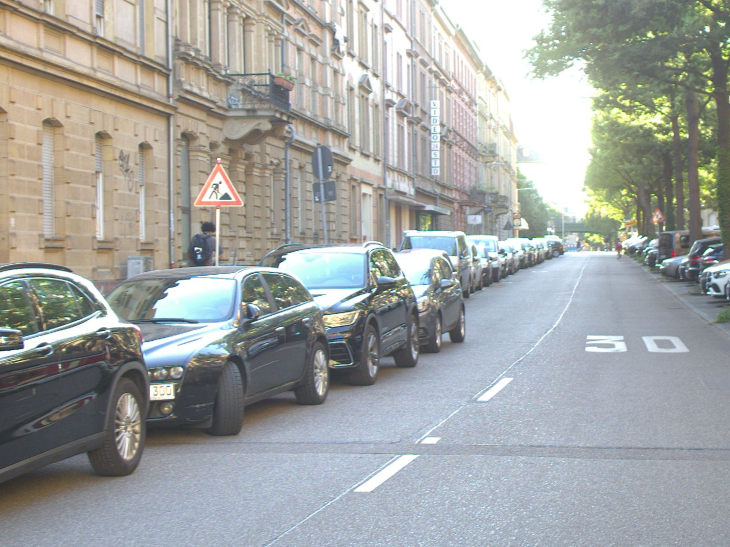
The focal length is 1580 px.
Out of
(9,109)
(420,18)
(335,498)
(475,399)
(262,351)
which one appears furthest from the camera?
(420,18)

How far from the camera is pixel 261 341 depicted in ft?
45.6

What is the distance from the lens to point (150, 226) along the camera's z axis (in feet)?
106

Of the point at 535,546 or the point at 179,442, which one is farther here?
the point at 179,442

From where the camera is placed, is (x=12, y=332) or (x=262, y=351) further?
(x=262, y=351)

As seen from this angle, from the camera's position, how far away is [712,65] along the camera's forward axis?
48354mm

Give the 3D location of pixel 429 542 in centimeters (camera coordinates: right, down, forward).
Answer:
(34, 143, 843)

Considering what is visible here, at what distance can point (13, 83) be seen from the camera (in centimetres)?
2515

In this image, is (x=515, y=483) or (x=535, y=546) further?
(x=515, y=483)

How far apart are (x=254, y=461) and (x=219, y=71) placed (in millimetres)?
26364

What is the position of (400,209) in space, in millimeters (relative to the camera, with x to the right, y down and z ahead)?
(1525, -2775, 69199)

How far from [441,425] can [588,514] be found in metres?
4.79

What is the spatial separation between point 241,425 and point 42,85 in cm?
1460

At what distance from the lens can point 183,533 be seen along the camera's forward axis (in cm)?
886

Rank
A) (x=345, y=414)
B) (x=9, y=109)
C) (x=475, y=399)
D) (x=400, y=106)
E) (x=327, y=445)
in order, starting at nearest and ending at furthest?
(x=327, y=445)
(x=345, y=414)
(x=475, y=399)
(x=9, y=109)
(x=400, y=106)

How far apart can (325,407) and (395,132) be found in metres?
53.1

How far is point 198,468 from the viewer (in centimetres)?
1156

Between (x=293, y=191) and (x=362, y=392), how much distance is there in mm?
29103

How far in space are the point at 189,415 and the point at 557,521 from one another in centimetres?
446

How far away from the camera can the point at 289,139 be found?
45347 millimetres

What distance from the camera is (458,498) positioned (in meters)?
10.0

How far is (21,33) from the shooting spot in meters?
25.4

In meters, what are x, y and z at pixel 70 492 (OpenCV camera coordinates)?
(-1.97, 1.46, 10.55)
